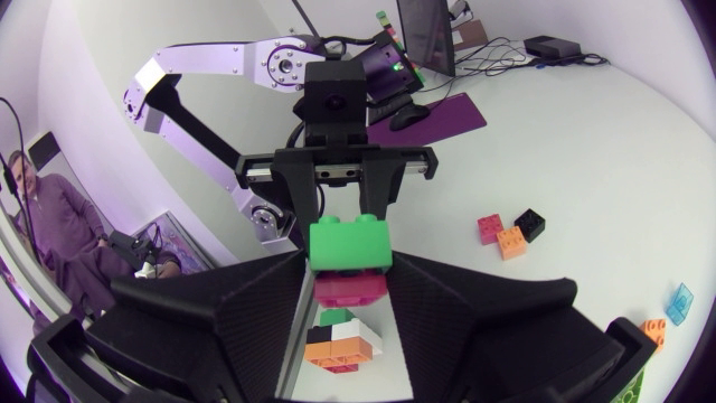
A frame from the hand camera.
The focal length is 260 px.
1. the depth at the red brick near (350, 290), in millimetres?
The estimated depth of the red brick near (350, 290) from the camera is 101 mm.
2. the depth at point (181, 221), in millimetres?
The estimated depth of point (181, 221) from the camera is 1141 mm.
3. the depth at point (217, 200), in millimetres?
The estimated depth of point (217, 200) from the camera is 1239 mm.
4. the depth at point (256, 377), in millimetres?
The estimated depth of point (256, 377) from the camera is 71 mm.
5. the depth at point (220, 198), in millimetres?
The estimated depth of point (220, 198) from the camera is 1261 mm.
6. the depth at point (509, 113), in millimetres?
The estimated depth of point (509, 113) from the camera is 479 mm.
